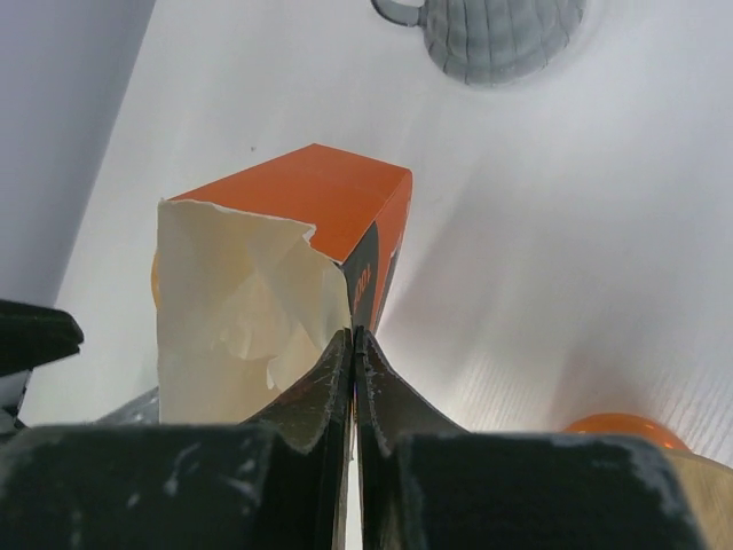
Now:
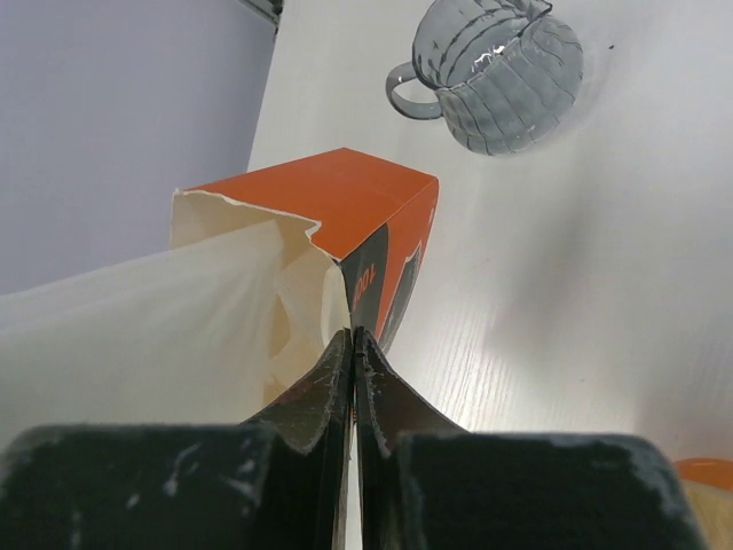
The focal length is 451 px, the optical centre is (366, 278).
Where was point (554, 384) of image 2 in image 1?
[491, 334]
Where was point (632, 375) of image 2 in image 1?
[568, 333]
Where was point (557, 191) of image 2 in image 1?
[528, 139]
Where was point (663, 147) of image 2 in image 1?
[641, 115]
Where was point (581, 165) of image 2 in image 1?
[557, 116]
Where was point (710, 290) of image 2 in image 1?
[653, 263]
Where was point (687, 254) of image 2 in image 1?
[641, 226]
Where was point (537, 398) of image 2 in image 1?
[472, 346]
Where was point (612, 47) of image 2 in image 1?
out of view
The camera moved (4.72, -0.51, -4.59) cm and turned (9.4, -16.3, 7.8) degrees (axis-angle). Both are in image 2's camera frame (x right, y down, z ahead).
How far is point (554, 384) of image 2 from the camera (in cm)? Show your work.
Match in image 1: (491, 334)
Lens distortion: small
With the camera's turn undone = (491, 334) rotated by (-9.4, 16.3, -7.8) degrees = (667, 394)
Disparity in x = 667 − 554 = 113 px
Pixels from centre = 667 − 366 = 301 px
Depth = (focal length × move right − pixels from centre × move ahead) ÷ disparity = (451 × 4.72 − 301 × (-4.59)) ÷ 113 = (2128.72 − (-1381.59)) ÷ 113 = 3510.31 ÷ 113 = 31.1 cm
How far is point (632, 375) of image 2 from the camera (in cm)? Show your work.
Match in image 1: (568, 333)
Lens distortion: small
With the camera's turn undone = (568, 333) rotated by (-9.4, 16.3, -7.8) degrees = (774, 385)
Disparity in x = 774 − 632 = 142 px
Pixels from centre = 774 − 366 = 408 px
Depth = (focal length × move right − pixels from centre × move ahead) ÷ disparity = (451 × 4.72 − 408 × (-4.59)) ÷ 142 = (2128.72 − (-1872.72)) ÷ 142 = 4001.44 ÷ 142 = 28.2 cm
